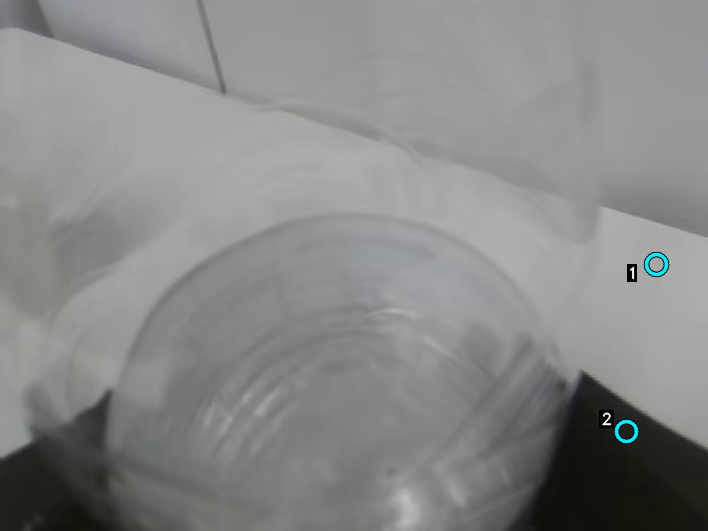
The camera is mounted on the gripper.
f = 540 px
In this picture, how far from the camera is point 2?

7.7 cm, roughly.

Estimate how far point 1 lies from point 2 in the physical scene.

Estimated: 19.5 cm.

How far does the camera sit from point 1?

Roughly 24.6 cm.

